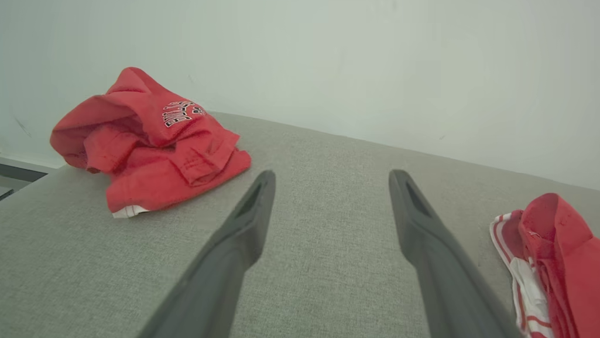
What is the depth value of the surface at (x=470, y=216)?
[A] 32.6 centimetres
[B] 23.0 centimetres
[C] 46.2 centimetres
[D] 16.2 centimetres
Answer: [A]
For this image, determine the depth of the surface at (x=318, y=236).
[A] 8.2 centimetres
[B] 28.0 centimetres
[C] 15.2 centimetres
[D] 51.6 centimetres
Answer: [B]
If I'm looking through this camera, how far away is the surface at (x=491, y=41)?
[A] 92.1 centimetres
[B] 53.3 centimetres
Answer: [B]
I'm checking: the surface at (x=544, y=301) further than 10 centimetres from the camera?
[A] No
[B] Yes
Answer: [B]
